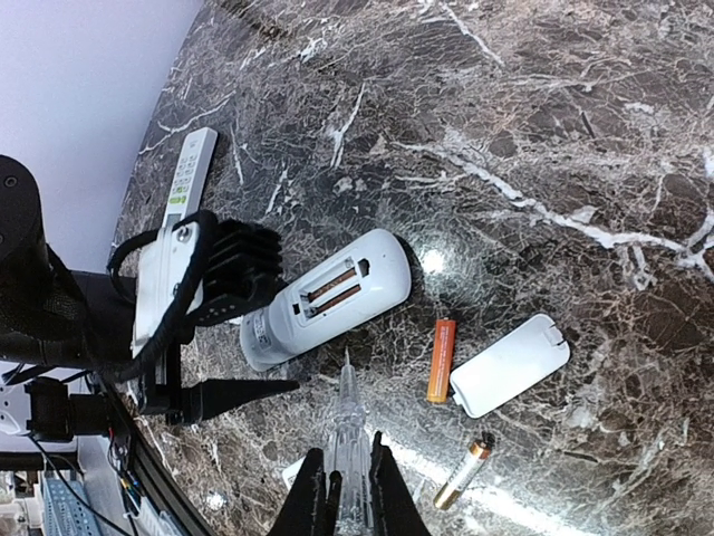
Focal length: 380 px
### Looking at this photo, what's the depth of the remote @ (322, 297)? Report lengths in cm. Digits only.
23.0

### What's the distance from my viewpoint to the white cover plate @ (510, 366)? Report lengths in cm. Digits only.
16.8

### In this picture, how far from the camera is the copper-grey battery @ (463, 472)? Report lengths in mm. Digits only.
168

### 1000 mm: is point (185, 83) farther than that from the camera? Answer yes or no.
No.

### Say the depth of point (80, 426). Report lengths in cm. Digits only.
41.4

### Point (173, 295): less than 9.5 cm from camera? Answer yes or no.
No.

